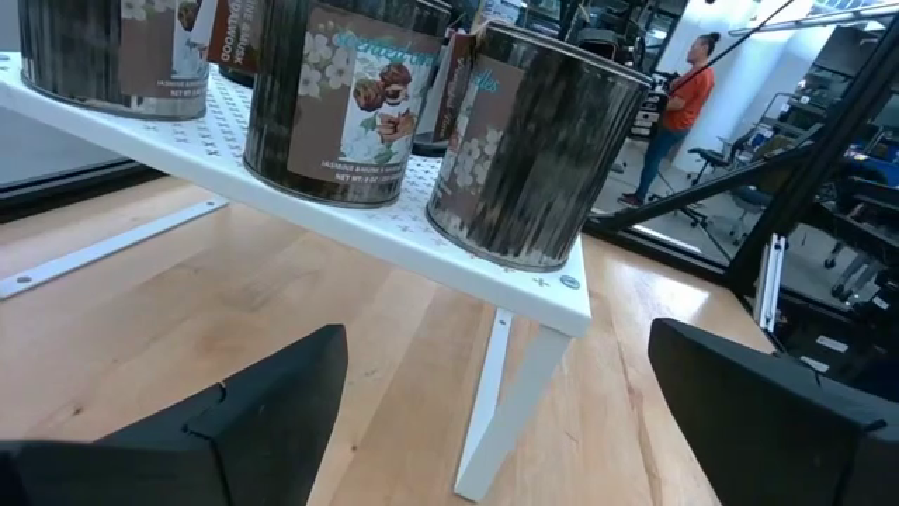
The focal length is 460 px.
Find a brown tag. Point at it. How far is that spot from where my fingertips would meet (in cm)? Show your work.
Where the fingertips would meet: at (495, 337), depth ≈ 11.0 cm
Brown tag: at (367, 56), depth ≈ 17.2 cm
Forward = object depth − fingertip depth = 17.2 − 11.0 = 6.2 cm
Right of the fingertips ≈ -4.3 cm
Down from the fingertips ≈ -9.5 cm
Distance = √(forward² + right² + down²) = √(6.2² + (-4.3)² + (-9.5)²) = 12.1 cm
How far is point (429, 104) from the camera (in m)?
0.22
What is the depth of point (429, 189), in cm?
26.2
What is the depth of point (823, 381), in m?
0.07
